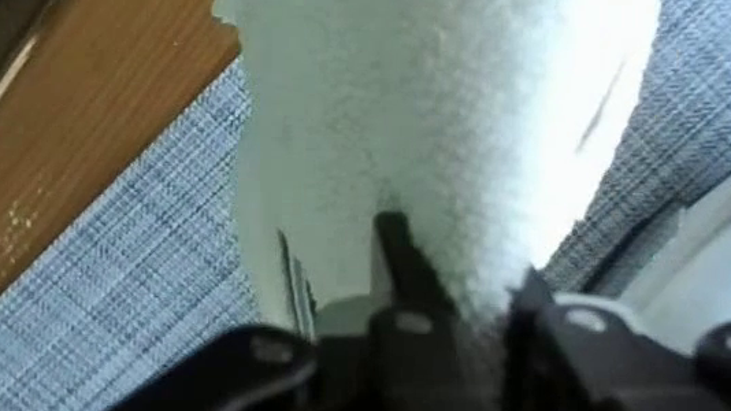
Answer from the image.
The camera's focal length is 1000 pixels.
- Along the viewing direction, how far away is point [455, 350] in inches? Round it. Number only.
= 5
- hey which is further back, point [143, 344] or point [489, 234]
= point [143, 344]
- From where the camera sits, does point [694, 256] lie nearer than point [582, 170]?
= No.
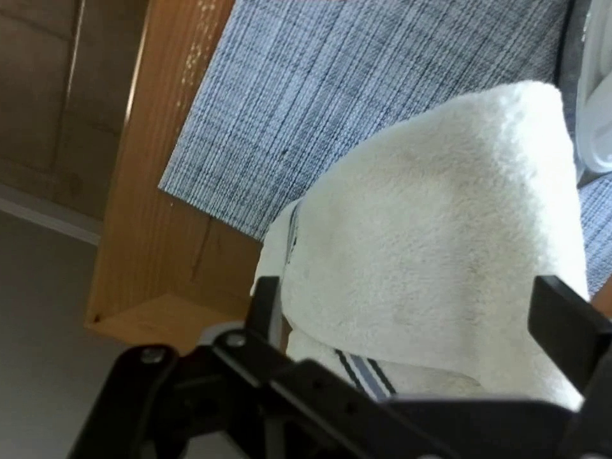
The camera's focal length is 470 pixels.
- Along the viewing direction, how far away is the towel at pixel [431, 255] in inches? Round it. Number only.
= 8
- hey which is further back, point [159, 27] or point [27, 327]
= point [27, 327]
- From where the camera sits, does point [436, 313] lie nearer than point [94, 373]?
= Yes.
